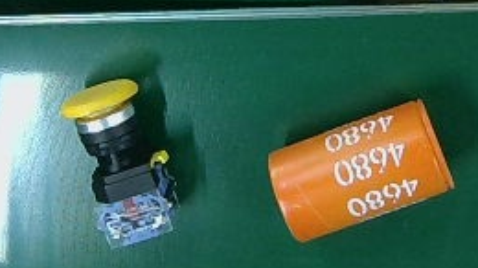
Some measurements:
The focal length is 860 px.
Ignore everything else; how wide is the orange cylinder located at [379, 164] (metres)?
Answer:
It measures about 0.047 metres.
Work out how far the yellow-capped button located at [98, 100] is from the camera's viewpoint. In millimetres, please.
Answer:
It's 416 millimetres away.
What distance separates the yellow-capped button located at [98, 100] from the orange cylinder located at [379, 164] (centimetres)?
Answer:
14.0 centimetres or so.
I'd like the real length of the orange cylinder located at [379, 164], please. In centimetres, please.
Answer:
It comes to about 8.1 centimetres.
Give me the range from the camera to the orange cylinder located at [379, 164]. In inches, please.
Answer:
About 16.0 inches.
